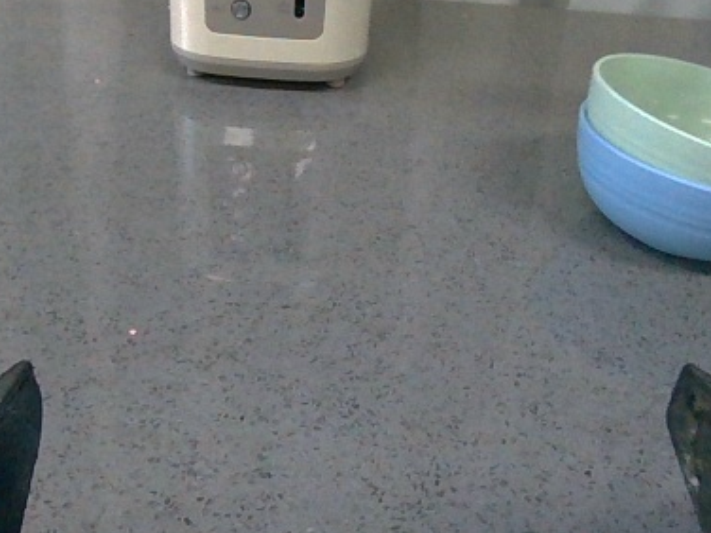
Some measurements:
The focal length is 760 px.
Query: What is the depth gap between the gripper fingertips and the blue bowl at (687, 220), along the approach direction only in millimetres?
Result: approximately 234 mm
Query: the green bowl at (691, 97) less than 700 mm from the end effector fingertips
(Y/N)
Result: Y
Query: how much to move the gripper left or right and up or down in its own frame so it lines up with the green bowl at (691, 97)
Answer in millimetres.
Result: 231 mm right / 80 mm down
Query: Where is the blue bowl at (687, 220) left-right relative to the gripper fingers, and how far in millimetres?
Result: 186 mm right
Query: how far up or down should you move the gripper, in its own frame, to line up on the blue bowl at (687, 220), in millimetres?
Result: 104 mm down
